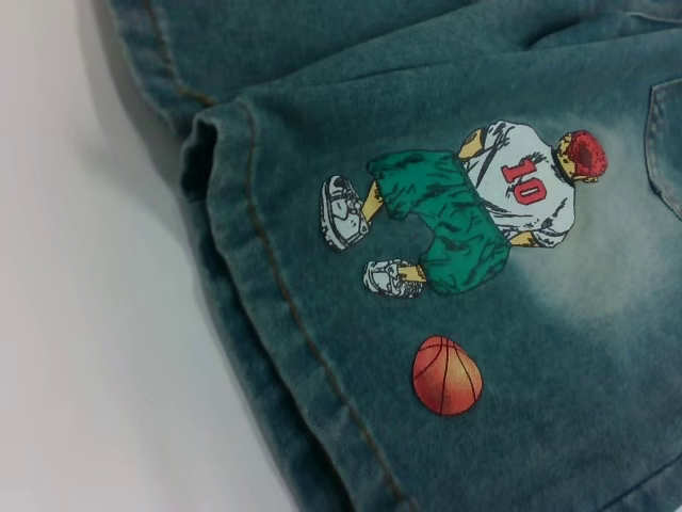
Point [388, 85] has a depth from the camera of 24.2 cm.
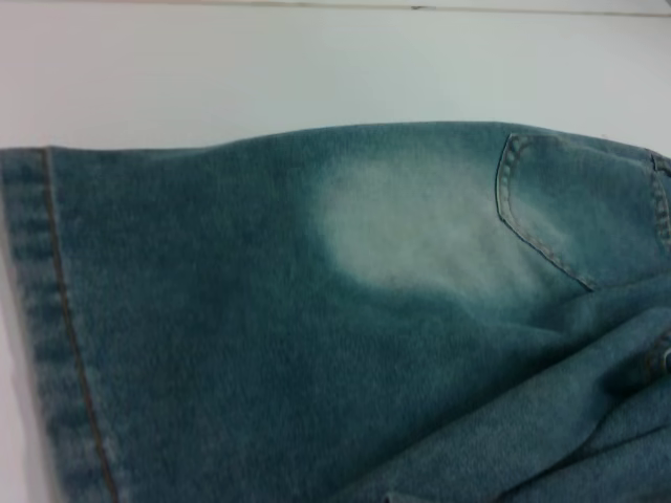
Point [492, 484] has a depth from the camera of 21.1 cm.
